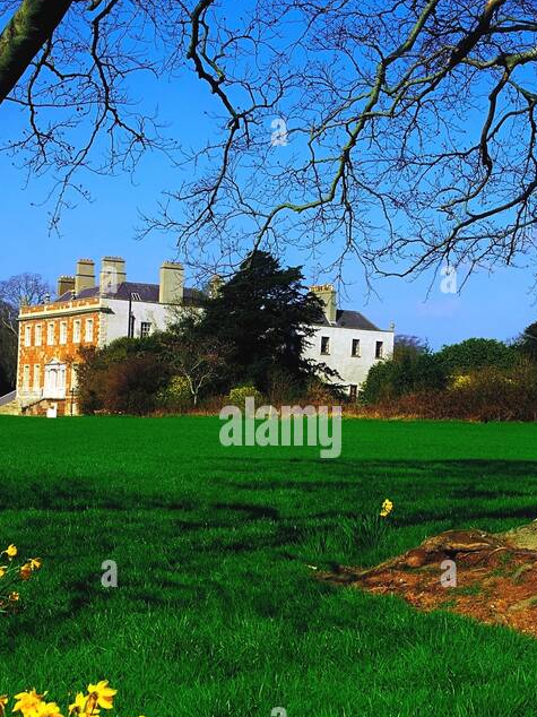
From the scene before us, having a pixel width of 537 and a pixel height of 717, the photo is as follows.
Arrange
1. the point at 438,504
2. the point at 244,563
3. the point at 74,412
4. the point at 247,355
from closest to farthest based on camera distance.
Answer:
the point at 244,563
the point at 438,504
the point at 247,355
the point at 74,412

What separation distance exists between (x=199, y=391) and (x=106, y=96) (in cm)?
4470

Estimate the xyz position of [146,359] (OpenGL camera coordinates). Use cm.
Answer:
(-661, -11, -5873)

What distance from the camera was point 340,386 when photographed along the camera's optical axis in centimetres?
6358

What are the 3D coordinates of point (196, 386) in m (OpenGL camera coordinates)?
(-3.69, -1.48, -55.21)

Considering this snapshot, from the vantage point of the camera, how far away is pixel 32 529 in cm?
1014

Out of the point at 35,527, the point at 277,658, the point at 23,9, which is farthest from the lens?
the point at 35,527

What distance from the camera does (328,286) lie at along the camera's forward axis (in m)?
11.5

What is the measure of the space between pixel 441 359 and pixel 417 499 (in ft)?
140

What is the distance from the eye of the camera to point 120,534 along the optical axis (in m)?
10.0

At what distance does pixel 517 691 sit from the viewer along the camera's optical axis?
16.8 feet

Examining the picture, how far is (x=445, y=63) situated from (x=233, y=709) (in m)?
7.81

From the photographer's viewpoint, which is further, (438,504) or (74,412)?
(74,412)

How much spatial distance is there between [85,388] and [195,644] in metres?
56.0

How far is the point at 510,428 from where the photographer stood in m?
39.7

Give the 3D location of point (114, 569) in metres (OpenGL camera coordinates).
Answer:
(-1.10, -1.51, -7.57)

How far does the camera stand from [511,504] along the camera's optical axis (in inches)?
490

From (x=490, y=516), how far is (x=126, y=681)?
671 cm

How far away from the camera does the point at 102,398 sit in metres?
59.2

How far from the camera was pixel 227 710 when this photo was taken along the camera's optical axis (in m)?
4.84

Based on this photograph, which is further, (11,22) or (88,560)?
(88,560)

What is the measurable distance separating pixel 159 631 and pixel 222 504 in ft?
20.3

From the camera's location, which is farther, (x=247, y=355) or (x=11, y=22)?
(x=247, y=355)
